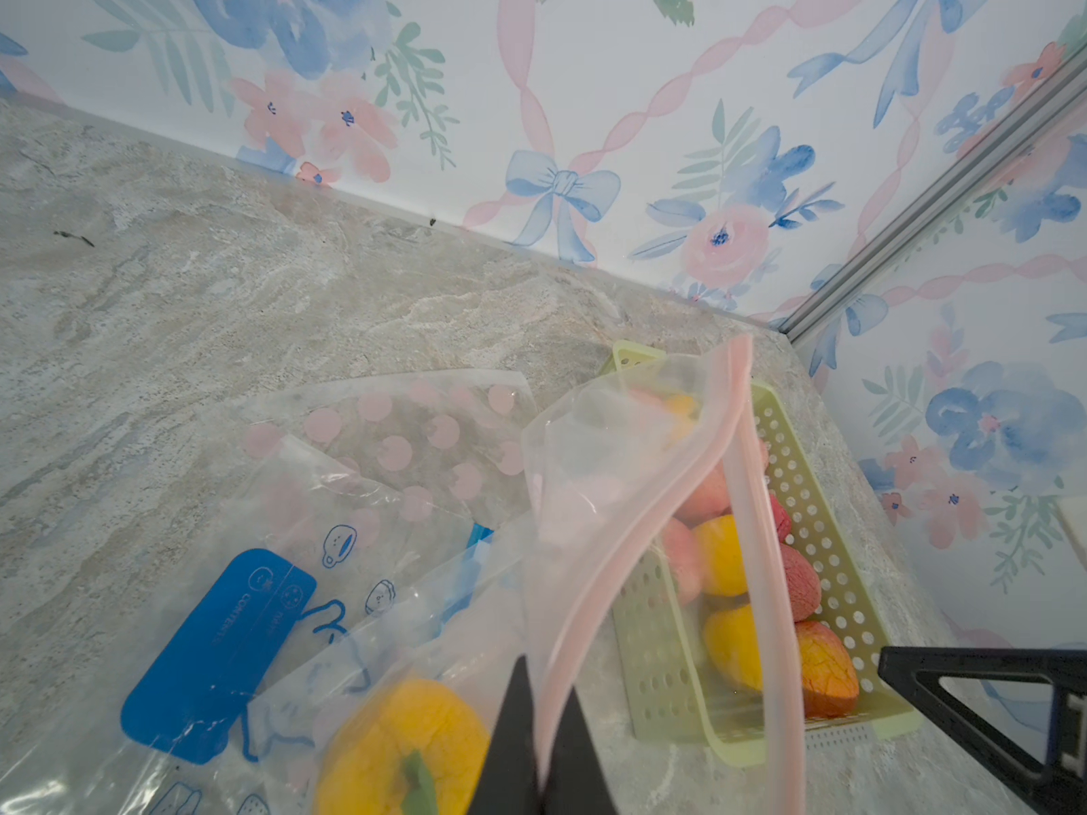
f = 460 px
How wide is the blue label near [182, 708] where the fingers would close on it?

That'd be about 4.7 centimeters.

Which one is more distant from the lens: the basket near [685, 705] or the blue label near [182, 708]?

The basket lies farther out.

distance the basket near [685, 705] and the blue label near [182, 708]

My estimate is 26.8 centimeters.

